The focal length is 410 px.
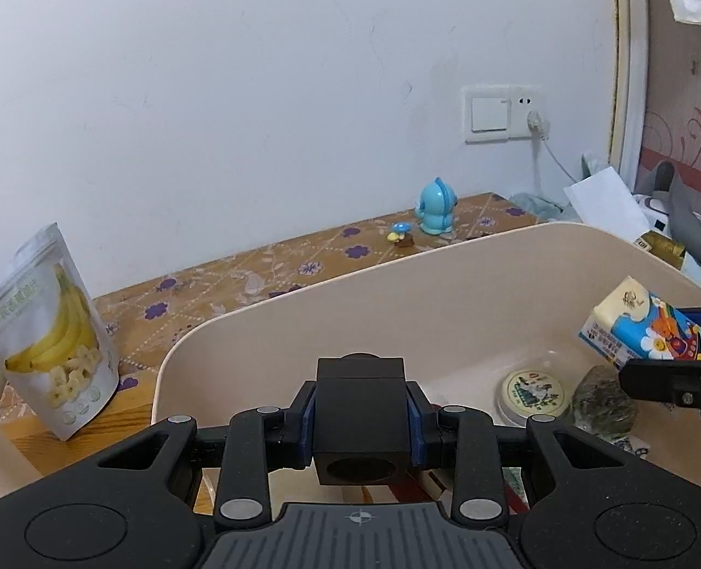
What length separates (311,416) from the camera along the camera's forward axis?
11.9 centimetres

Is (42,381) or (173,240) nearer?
(42,381)

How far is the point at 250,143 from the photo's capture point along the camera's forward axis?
0.466 m

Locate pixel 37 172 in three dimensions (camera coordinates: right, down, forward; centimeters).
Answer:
(-37.9, -13.8, 36.9)

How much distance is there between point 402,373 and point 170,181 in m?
0.424

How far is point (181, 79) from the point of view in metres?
0.395

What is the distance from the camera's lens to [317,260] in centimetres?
48.7

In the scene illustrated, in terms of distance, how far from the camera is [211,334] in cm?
20.4

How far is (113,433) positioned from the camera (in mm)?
287

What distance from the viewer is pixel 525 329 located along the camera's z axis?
301 mm

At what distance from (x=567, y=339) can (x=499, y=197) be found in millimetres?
369

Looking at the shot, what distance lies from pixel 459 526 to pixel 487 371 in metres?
0.260

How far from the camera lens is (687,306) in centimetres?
19.3

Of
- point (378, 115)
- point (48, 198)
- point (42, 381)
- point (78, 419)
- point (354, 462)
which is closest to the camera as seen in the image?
point (354, 462)

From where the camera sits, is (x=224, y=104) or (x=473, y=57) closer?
(x=224, y=104)

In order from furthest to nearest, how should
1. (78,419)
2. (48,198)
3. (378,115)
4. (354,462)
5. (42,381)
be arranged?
(378,115)
(48,198)
(78,419)
(42,381)
(354,462)

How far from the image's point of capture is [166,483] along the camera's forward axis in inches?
2.54

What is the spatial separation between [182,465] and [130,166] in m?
0.449

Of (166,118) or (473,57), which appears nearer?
(166,118)

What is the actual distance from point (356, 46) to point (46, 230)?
0.408 m

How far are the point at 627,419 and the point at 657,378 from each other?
11.3cm

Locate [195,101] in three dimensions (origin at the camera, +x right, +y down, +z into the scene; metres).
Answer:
(-0.181, -0.213, 0.416)

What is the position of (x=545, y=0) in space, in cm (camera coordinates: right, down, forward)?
(31.6, -47.2, 49.0)
